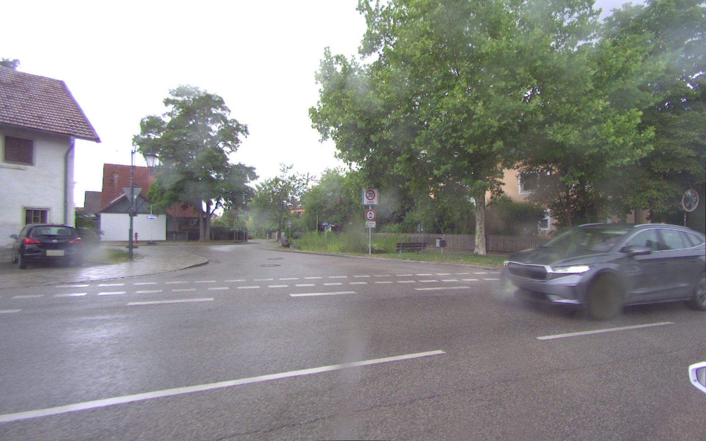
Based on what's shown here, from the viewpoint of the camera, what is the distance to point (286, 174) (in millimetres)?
43247

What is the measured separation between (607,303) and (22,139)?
20.8 meters

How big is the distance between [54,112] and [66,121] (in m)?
0.92

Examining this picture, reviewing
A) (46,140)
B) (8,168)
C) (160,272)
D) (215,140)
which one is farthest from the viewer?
(215,140)

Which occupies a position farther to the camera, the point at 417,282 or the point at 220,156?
the point at 220,156

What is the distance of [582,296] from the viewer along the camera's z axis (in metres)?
6.31

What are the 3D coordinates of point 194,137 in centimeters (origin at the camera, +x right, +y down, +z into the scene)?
(-1461, -743, 3284)

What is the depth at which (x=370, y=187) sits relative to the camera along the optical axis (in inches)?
756

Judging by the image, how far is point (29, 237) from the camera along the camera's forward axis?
11769 mm

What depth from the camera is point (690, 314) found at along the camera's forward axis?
6395 millimetres

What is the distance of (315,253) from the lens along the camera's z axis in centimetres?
1911

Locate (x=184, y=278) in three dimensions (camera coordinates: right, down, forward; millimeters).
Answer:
(-4281, 1338, 9057)

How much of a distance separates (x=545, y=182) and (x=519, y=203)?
16.8 feet

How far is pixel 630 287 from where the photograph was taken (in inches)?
249

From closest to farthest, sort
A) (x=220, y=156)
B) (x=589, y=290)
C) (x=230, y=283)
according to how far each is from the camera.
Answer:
1. (x=589, y=290)
2. (x=230, y=283)
3. (x=220, y=156)

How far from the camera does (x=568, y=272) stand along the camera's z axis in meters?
6.41

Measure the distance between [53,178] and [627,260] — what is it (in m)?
20.5

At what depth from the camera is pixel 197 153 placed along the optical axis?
105 feet

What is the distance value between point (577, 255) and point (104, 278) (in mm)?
10701

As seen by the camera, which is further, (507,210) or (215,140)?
(215,140)

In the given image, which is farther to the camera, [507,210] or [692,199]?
[507,210]

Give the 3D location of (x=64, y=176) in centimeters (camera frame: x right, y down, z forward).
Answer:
(-1292, -200, 1608)

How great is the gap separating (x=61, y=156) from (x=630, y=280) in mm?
20662
